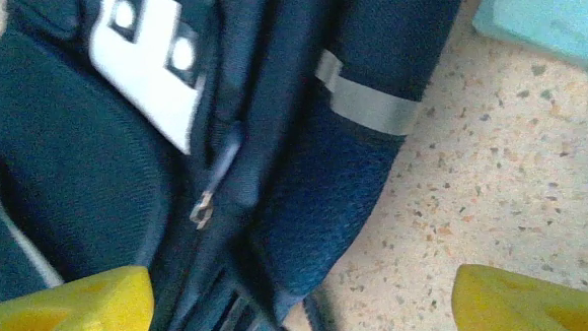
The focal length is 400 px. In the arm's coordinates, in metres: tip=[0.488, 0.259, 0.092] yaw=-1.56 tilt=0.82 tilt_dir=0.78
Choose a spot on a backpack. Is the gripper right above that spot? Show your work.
Backpack: at (274, 73)
Going straight down, the gripper lands at: (418, 241)
Error right in the image: about -0.030 m
Error up in the image: about 0.061 m
Image right, in the arm's axes = (cos(yaw), sin(yaw)) = (cos(-1.56), sin(-1.56)) = (0.011, -1.000)
Image up, in the arm's axes = (-sin(yaw), cos(yaw)) = (1.000, 0.011)
Move = error right * image right + error up * image up = -0.030 * (0.011, -1.000) + 0.061 * (1.000, 0.011) = (0.061, 0.031) m
Goal = tip + move = (0.488, 0.259) + (0.061, 0.031) = (0.549, 0.290) m
Length of the move = sqrt(0.061^2 + 0.031^2) = 0.068 m
Lined up (within 0.02 m)? 0.068 >= 0.02, so no
